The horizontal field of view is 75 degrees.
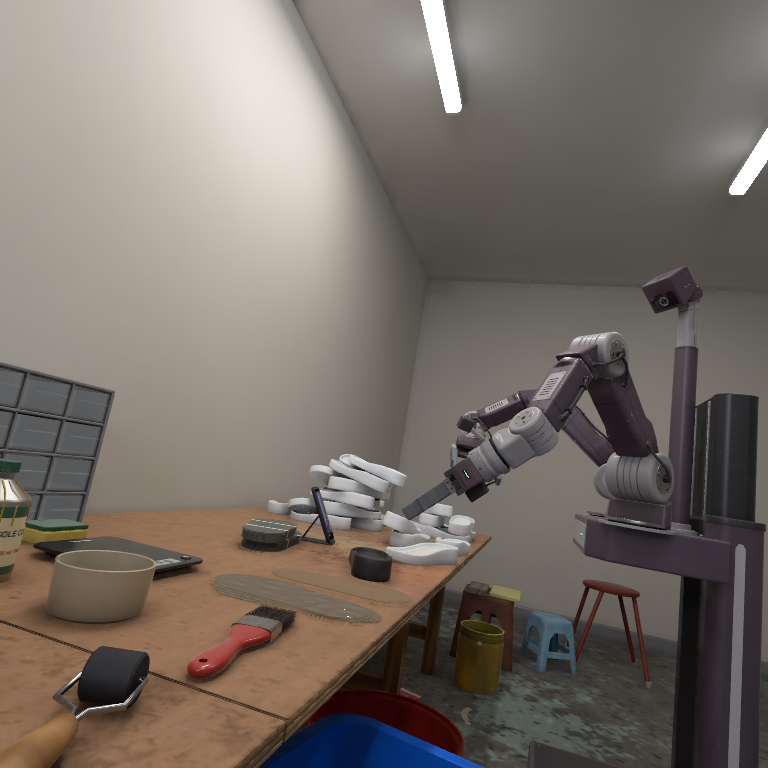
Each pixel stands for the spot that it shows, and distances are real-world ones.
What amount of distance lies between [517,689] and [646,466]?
1.814 m

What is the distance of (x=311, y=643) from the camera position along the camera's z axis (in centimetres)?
61.4

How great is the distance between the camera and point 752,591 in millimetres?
1025

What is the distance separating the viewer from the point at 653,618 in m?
3.402

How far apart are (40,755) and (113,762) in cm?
5.7

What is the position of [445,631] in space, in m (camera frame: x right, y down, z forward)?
(0.375, 1.511, 3.054)

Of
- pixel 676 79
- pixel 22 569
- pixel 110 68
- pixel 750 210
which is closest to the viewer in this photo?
pixel 22 569

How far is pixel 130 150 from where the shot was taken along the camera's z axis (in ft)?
4.250

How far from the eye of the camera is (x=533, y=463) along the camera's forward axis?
383.3 centimetres

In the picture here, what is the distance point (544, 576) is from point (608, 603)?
0.446m

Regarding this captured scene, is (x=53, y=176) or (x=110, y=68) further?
(x=110, y=68)

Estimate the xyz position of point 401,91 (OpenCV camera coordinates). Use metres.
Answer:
(0.081, -1.347, 2.304)

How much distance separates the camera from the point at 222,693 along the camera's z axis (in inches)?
17.82

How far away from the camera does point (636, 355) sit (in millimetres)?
3791

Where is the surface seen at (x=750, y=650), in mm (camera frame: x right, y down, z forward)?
(736, 536, 1005)

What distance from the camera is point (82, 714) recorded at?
35.4 centimetres

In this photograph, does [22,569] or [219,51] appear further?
[219,51]

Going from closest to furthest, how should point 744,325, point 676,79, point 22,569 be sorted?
point 22,569 < point 676,79 < point 744,325

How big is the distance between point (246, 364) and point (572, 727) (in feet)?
6.401

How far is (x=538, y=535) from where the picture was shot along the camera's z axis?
146.25 inches

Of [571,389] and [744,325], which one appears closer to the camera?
[571,389]

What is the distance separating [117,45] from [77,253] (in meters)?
0.529

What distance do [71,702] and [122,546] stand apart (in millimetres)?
572
